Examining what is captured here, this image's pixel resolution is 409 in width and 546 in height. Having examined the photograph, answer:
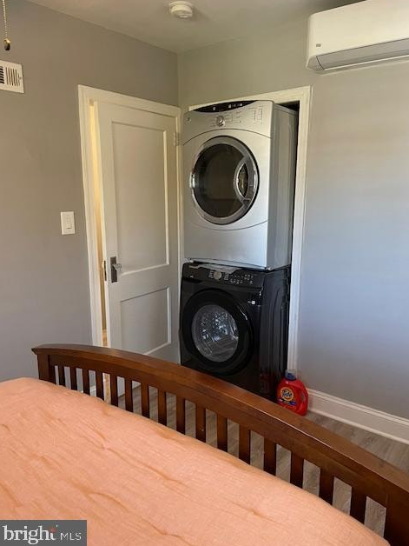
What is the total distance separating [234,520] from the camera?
36.3 inches

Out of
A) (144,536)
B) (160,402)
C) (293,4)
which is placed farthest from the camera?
(293,4)

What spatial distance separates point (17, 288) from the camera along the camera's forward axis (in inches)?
89.3

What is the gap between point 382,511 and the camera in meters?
1.83

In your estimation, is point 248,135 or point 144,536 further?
point 248,135

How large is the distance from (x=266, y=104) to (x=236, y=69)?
0.58 meters

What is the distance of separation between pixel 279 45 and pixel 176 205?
4.16 ft

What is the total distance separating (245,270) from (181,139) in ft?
3.86

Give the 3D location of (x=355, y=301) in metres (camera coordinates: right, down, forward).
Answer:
(0.90, 0.17, 2.45)

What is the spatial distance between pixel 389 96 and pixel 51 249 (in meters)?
2.04

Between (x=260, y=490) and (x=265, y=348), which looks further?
(x=265, y=348)

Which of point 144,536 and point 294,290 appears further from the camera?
point 294,290

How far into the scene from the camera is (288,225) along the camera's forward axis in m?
2.63

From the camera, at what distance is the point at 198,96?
2.95 metres

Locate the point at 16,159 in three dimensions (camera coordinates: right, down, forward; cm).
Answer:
(-99, -60, 218)

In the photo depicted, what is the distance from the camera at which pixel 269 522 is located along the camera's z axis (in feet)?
2.98

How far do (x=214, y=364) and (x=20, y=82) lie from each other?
1.99 metres

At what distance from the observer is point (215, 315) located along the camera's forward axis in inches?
109

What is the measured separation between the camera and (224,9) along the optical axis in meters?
2.22

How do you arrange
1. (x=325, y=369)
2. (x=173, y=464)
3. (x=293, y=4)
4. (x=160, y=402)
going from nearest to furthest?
(x=173, y=464) < (x=160, y=402) < (x=293, y=4) < (x=325, y=369)

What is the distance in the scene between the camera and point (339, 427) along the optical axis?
2554 mm

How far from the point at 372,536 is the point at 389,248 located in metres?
1.70

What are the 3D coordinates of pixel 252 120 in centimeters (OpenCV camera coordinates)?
(28, -88, 238)
